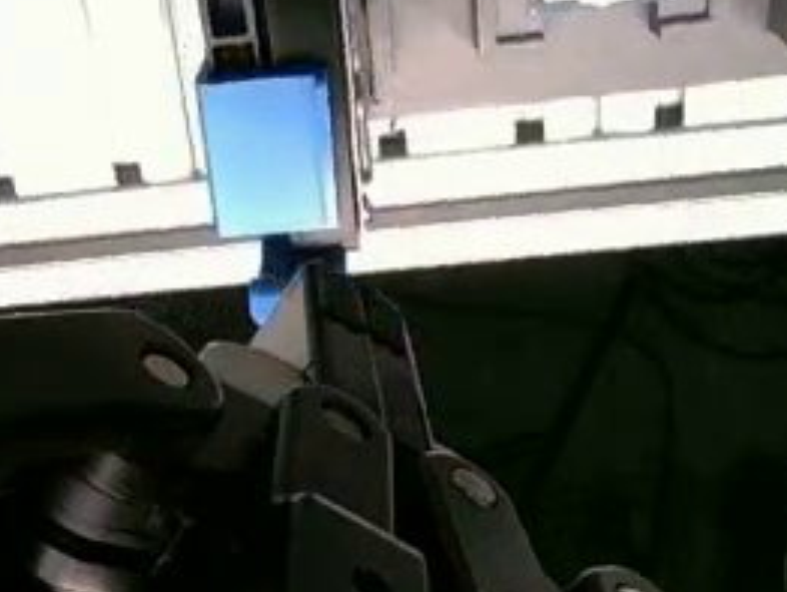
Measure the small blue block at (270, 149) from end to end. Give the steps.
Real span ~ 2.5 cm
Edges: (261, 77), (281, 232)
Span in the image = sqrt((281 - 261)**2 + (232 - 77)**2) = 156 px
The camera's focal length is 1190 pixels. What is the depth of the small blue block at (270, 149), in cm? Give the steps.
Depth = focal length * real span / span in the image = 1190 * 2.5 / 156 = 19.1 cm
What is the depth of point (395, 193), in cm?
36.2
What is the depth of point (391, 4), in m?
0.322
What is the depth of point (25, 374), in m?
0.104
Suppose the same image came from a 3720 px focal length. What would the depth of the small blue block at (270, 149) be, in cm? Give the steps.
Depth = focal length * real span / span in the image = 3720 * 2.5 / 156 = 59.6 cm
